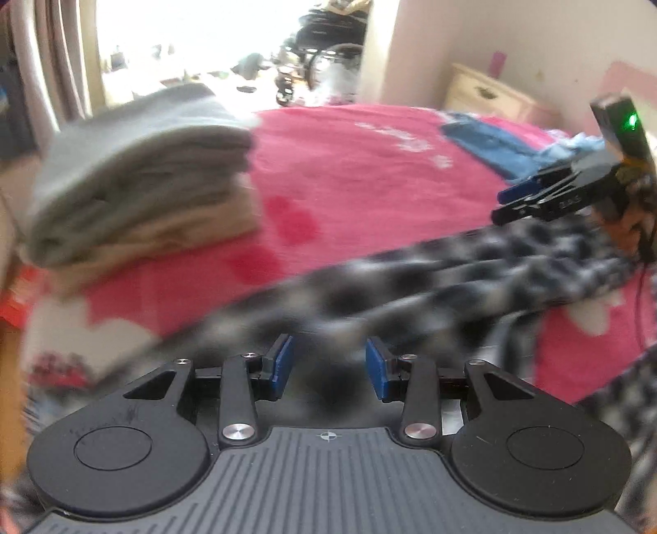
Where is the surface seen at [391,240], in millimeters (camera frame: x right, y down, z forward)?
(61, -32, 306)

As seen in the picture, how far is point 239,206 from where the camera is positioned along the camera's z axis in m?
0.28

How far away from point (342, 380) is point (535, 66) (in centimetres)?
206.8

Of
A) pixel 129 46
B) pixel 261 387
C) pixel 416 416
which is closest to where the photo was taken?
pixel 416 416

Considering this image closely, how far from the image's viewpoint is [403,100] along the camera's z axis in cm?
159.3

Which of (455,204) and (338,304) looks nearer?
(338,304)

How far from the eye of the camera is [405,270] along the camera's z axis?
0.885ft

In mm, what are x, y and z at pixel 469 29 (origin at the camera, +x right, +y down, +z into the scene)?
(811, -1412, 1261)

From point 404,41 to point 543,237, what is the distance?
155.3cm

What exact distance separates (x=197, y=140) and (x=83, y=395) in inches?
8.59

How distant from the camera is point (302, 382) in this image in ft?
0.62

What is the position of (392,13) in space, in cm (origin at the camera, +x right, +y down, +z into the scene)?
(33.2, -138.0, 121.0)

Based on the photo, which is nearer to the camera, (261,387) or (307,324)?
(261,387)

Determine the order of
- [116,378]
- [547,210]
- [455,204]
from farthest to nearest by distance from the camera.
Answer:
1. [455,204]
2. [547,210]
3. [116,378]

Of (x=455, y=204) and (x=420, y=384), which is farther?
(x=455, y=204)

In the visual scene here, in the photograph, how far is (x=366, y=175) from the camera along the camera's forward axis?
38.5 cm

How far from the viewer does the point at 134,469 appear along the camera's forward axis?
0.04m

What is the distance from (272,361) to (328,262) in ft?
0.57

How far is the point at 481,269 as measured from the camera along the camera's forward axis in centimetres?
27.8

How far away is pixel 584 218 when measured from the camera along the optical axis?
16.51 inches

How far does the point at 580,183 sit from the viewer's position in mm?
194

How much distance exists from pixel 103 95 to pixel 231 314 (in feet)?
5.30

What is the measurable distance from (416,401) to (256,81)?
7.648ft
